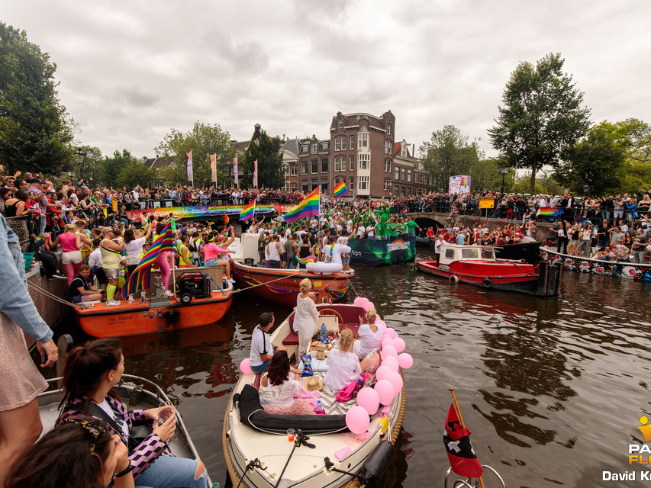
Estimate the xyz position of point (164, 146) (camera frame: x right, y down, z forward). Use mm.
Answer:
(-22987, -13908, 49128)

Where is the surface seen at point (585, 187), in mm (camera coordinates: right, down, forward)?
(21659, -4747, 28555)

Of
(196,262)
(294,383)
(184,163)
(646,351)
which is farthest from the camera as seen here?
(184,163)

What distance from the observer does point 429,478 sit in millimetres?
5091

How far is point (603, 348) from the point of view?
9.33 m

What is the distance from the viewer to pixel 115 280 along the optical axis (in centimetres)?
932

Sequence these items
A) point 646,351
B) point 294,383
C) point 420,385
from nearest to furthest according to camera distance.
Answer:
point 294,383
point 420,385
point 646,351

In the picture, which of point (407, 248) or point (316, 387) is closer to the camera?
point (316, 387)

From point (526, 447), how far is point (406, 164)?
204 feet

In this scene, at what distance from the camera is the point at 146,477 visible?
259cm

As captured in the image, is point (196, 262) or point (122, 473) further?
point (196, 262)

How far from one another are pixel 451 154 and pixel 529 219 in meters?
32.2

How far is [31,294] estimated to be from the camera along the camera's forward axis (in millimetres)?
8375

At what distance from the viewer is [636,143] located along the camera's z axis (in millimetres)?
41035

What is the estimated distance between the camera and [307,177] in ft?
204

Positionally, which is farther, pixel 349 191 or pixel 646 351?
pixel 349 191

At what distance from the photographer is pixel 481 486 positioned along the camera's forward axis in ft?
13.0

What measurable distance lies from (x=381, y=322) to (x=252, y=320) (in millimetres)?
5824

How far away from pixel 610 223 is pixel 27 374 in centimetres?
2644

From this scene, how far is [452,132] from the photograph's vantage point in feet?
178

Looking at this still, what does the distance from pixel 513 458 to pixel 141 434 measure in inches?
216

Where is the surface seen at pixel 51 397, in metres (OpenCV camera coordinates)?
(-3.40, 1.91, 4.28)

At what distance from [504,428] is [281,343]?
4484 mm
